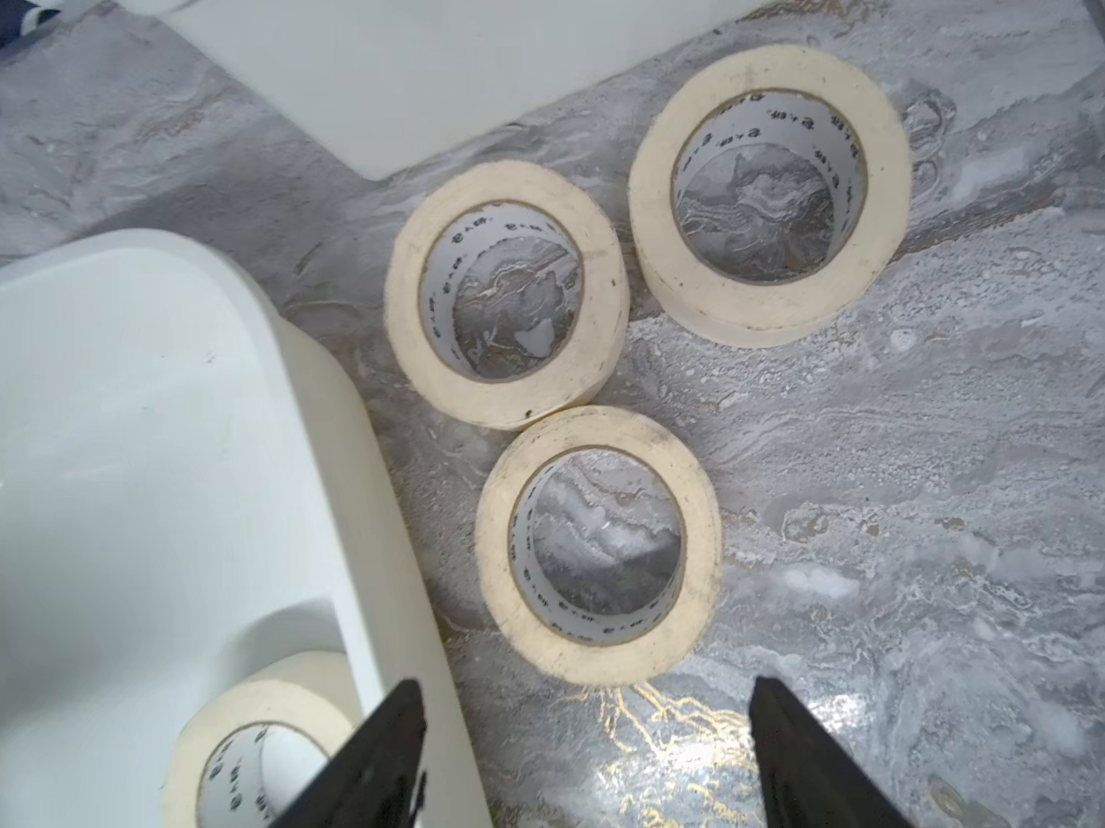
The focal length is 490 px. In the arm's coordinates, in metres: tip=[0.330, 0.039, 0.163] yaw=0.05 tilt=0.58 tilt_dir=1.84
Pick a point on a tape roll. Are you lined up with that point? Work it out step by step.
Tape roll: pixel (788, 96)
Where the gripper would land: (638, 571)
Offset right in the picture: about 0.069 m
Offset up in the picture: about 0.200 m
Picture right, in the arm's axes = (cos(yaw), sin(yaw)) = (cos(0.05), sin(0.05)) = (0.999, 0.050)
Picture up, in the arm's axes = (-sin(yaw), cos(yaw)) = (-0.050, 0.999)
Move = offset right * picture right + offset up * picture up = 0.069 * (0.999, 0.050) + 0.200 * (-0.050, 0.999) = (0.059, 0.203) m
Target = tip + move = (0.330, 0.039) + (0.059, 0.203) = (0.389, 0.242) m
Distance to move = sqrt(0.059^2 + 0.203^2) = 0.211 m
Lined up (within 0.02 m)? 0.211 >= 0.02, so no
